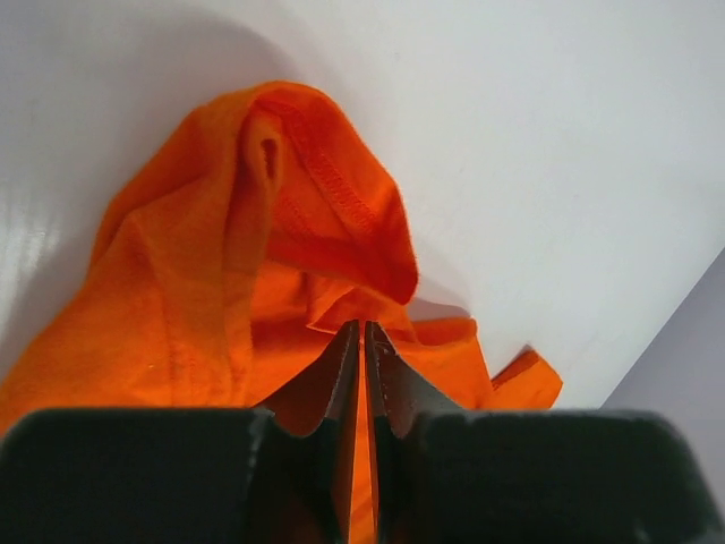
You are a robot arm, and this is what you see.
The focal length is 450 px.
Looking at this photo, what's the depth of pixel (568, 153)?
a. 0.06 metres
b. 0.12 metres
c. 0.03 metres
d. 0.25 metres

d

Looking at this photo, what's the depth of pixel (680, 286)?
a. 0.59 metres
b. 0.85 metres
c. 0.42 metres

a

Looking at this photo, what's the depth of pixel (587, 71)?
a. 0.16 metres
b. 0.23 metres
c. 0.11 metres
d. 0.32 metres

b

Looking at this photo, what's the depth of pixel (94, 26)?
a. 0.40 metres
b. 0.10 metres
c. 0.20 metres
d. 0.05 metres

b

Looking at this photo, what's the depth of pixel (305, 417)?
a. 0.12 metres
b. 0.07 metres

b

